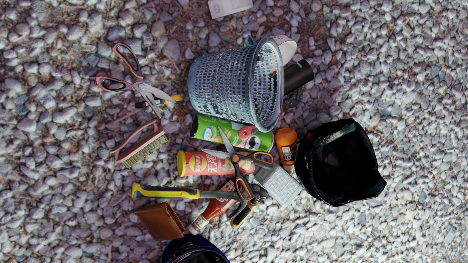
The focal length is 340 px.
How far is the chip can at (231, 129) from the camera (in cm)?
95.5
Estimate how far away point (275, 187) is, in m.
0.983
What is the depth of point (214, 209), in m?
0.961
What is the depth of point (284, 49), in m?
0.908
